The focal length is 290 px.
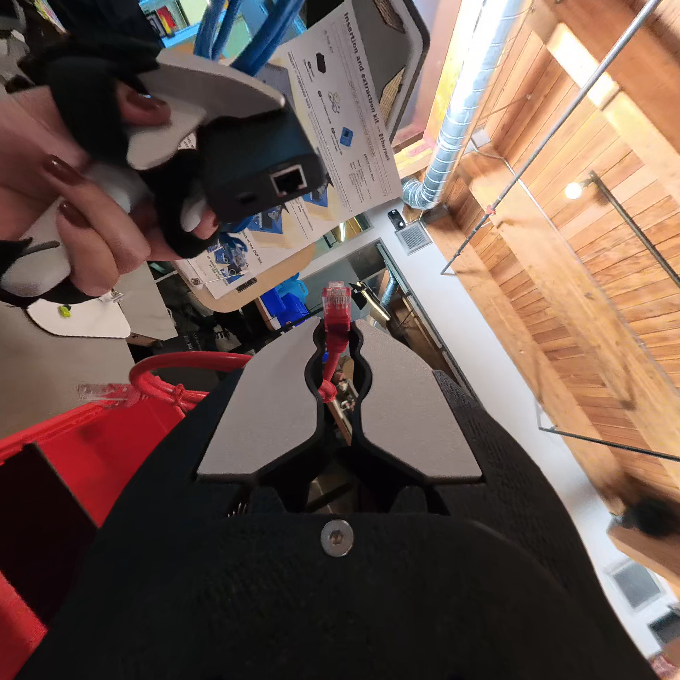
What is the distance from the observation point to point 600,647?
0.131 ft

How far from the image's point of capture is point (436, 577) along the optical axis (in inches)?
1.78

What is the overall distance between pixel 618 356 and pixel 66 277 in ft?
11.572

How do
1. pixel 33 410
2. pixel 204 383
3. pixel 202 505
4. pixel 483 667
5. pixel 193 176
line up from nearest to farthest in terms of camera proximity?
pixel 483 667, pixel 202 505, pixel 193 176, pixel 33 410, pixel 204 383

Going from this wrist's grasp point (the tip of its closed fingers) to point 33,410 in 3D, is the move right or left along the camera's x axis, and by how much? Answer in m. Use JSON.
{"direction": "left", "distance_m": 0.319}

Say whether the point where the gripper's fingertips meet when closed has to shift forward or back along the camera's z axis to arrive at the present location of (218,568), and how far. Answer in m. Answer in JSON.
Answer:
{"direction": "back", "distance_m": 0.098}

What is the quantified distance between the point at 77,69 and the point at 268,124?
0.075 m

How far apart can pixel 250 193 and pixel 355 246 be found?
4.272 m

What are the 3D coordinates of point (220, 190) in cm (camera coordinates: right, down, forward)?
(-5.1, -6.4, 12.1)

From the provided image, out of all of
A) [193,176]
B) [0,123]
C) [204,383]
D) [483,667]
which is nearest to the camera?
[483,667]

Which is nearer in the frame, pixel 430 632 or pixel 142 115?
pixel 430 632

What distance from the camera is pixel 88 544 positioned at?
0.214 m

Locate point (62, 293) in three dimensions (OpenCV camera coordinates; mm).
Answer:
(-138, -23, 142)

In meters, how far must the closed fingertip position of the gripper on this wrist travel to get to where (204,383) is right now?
0.540

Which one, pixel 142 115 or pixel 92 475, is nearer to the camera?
pixel 142 115

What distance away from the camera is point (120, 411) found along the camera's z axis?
33.9 cm

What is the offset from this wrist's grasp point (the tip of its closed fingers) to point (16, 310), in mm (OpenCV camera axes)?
(-378, -27, 190)

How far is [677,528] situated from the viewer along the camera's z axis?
9.966ft

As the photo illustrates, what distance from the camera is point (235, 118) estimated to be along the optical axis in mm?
138

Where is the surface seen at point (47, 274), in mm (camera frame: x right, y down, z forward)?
(-130, -29, 127)

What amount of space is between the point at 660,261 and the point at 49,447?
127.02 inches

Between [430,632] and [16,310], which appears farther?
[16,310]

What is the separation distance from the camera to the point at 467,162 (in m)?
2.893

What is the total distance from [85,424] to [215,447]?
1.242 feet

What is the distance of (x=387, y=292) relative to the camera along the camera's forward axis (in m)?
4.873

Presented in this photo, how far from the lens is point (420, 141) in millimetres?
2942

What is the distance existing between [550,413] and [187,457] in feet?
14.991
